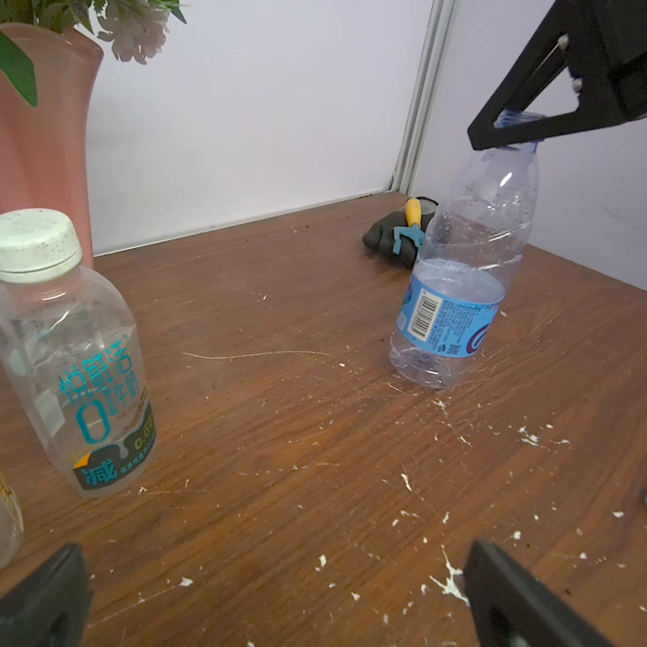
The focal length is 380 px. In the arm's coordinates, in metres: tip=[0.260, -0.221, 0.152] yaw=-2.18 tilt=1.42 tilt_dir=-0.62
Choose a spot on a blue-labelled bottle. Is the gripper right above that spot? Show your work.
Blue-labelled bottle: at (455, 297)
Going straight down, the gripper lands: below the image
Offset right in the image ~ 0.145 m
Offset up in the image ~ 0.207 m
Image right, in the arm's axes = (cos(yaw), sin(yaw)) = (cos(-2.18), sin(-2.18)) = (-0.572, -0.820)
Image up, in the arm's axes = (-sin(yaw), cos(yaw)) = (0.820, -0.572)
Move = offset right * image right + offset up * image up = 0.145 * (-0.572, -0.820) + 0.207 * (0.820, -0.572) = (0.087, -0.237) m
Goal = tip + move = (0.260, -0.221) + (0.087, -0.237) = (0.347, -0.458) m
Length of the move = sqrt(0.087**2 + (-0.237)**2) = 0.252 m
Lined up (within 0.02 m)? 0.252 >= 0.02, so no
